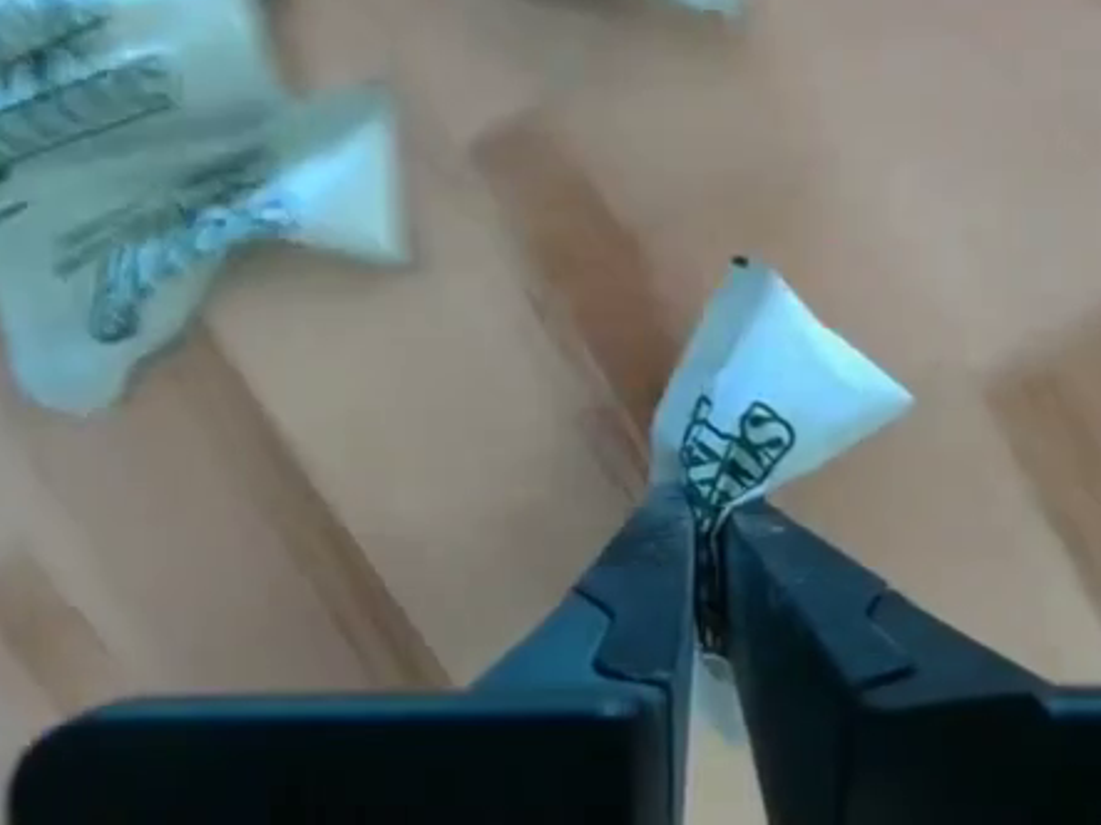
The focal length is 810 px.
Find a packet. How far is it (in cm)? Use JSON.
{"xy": [95, 257], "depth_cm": 10.1}
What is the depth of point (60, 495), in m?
0.117
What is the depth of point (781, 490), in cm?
11.1
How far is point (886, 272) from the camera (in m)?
0.105
